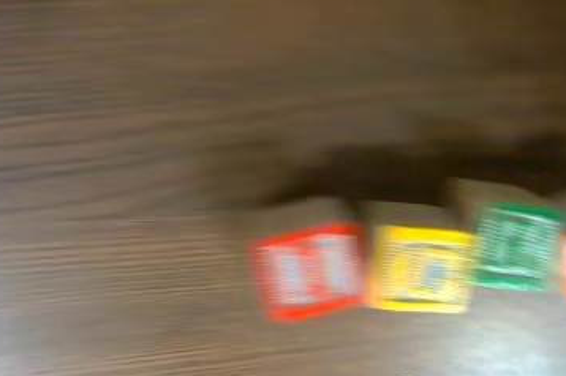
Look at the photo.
Considering only width, is the block @ x=422, y=250 narrow enough to pass between fingers opened to 20 millimetres?
Answer: No
Holding the camera still, in which sideways direction must the block @ x=422, y=250 be moved to be centred in the image?
Answer: Left
